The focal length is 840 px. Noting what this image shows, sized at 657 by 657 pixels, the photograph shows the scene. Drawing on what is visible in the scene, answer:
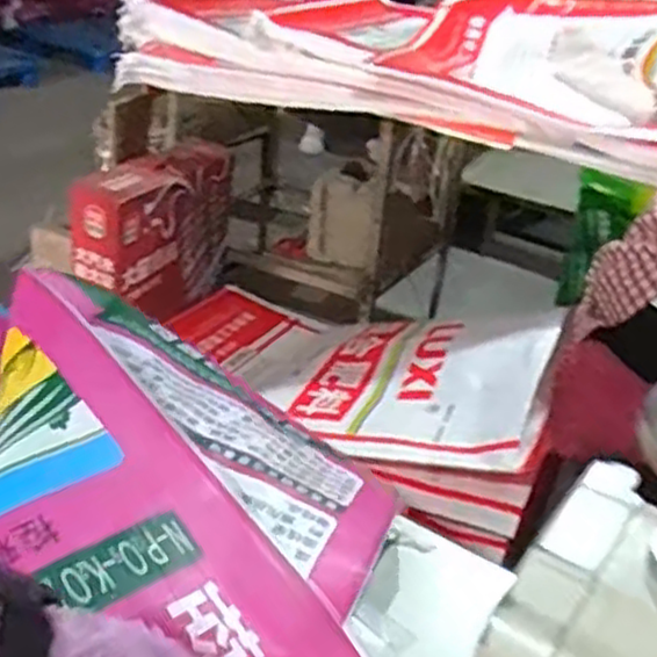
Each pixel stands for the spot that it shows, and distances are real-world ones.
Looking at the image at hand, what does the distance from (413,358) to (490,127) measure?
432 millimetres

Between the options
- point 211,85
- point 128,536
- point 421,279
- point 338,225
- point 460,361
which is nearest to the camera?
point 128,536

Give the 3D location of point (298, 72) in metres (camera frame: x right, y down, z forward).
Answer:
(-0.054, -0.467, 1.541)

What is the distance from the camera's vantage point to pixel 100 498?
21.25 inches

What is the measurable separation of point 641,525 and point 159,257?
1.49 m

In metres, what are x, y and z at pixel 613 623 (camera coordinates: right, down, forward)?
(0.073, 0.076, 0.215)

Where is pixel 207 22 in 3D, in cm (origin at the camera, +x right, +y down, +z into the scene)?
(-24.7, -62.3, 171.9)

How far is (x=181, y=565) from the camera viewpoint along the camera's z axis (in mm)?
521

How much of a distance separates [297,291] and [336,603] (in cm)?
167.4

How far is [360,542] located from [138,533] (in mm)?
160

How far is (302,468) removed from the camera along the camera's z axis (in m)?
0.66

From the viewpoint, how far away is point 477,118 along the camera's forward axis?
4.915 ft

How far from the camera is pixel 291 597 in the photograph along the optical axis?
0.54m

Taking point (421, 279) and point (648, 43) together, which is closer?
point (648, 43)

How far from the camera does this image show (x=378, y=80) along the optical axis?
1510 mm

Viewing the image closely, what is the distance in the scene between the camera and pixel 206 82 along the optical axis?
5.234 feet

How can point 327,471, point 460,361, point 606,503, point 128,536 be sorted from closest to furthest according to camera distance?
point 606,503, point 128,536, point 327,471, point 460,361

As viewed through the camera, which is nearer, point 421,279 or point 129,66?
point 129,66

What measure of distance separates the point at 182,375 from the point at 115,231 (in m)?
0.87

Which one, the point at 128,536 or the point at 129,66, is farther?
the point at 129,66

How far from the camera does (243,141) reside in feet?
6.68

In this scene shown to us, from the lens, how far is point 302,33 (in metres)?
1.68

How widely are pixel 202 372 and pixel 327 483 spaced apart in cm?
17.3
